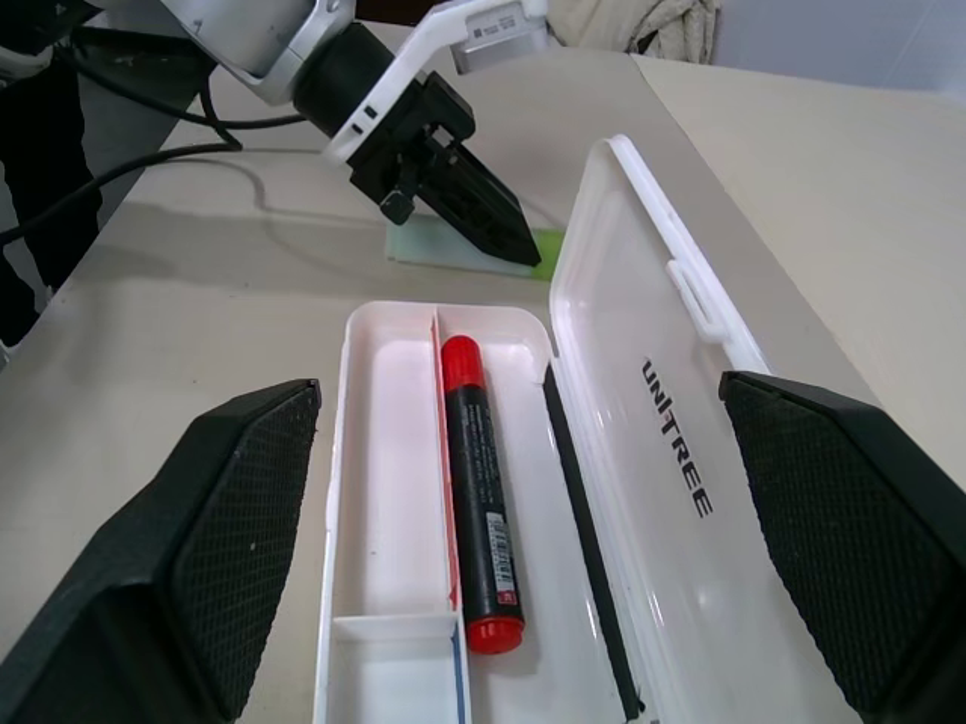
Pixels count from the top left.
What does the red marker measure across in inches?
~0.6 in

